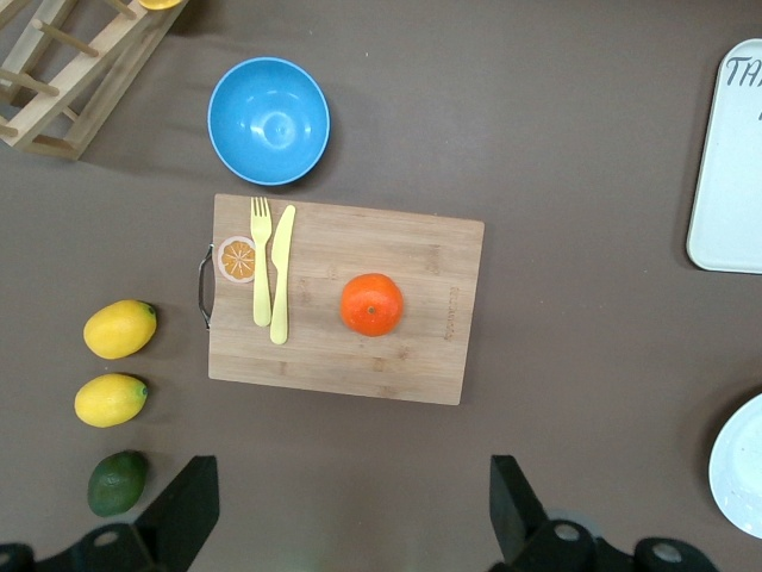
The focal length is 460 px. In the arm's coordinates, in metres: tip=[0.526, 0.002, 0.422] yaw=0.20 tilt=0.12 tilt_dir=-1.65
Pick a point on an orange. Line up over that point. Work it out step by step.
Orange: pixel (372, 297)
Going straight down, the gripper lands at: (386, 276)
Offset right in the picture ≈ -0.016 m
Offset up in the picture ≈ -0.017 m
Picture right, in the arm's axes = (cos(yaw), sin(yaw)) = (cos(0.20), sin(0.20)) = (0.980, 0.199)
Picture up, in the arm's axes = (-sin(yaw), cos(yaw)) = (-0.199, 0.980)
Move = offset right × picture right + offset up × picture up = -0.016 × (0.980, 0.199) + (-0.017) × (-0.199, 0.980) = (-0.012, -0.020) m
Target = tip + move = (0.526, 0.002) + (-0.012, -0.020) = (0.514, -0.018) m
Distance to move = √((-0.012)² + (-0.020)²) = 0.023 m
Lined up to begin with (within 0.02 m)? 0.023 ≥ 0.02, so no
